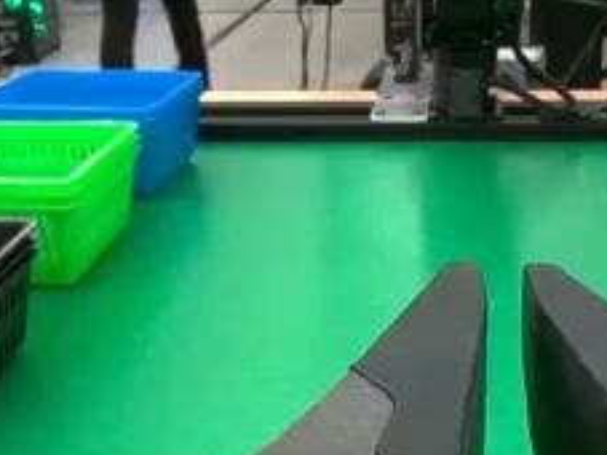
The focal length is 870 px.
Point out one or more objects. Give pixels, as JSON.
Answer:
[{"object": "thin slit", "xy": [506, 287]}]

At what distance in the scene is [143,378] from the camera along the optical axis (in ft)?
1.455

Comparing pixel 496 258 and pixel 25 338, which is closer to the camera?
pixel 25 338

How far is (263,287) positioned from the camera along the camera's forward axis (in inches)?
20.53

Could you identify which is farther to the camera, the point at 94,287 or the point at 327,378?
the point at 94,287

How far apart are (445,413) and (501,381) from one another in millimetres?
360

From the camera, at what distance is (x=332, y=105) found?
818 millimetres

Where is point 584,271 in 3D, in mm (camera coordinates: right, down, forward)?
(169, 27, 505)

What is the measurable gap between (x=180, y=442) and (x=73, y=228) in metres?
0.175

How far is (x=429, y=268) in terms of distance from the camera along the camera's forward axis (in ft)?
1.723

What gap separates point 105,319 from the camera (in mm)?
500

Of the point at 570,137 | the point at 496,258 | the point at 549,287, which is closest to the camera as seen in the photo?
the point at 549,287

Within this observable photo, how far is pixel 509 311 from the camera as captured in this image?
1.548 ft

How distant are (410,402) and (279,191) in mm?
588

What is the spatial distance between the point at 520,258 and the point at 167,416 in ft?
0.770

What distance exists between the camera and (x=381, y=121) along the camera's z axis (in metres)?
0.757

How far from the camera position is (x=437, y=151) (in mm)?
708

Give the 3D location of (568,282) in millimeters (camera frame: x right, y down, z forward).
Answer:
(31, 6, 98)
